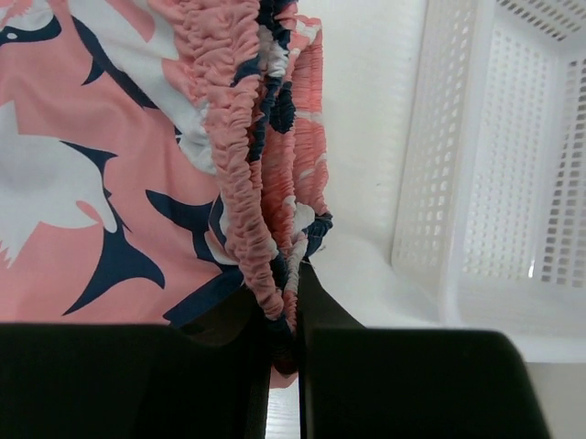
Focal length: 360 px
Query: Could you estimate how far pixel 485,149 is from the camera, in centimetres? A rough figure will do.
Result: The depth is 36 centimetres.
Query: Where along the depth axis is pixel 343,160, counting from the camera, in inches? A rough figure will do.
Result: Its depth is about 12 inches.
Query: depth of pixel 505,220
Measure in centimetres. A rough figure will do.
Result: Close to 38 centimetres.
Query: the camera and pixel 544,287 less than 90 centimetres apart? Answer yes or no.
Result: Yes
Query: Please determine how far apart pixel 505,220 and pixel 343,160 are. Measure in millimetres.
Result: Looks like 202 millimetres.
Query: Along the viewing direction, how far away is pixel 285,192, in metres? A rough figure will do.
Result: Looks like 0.11 metres.
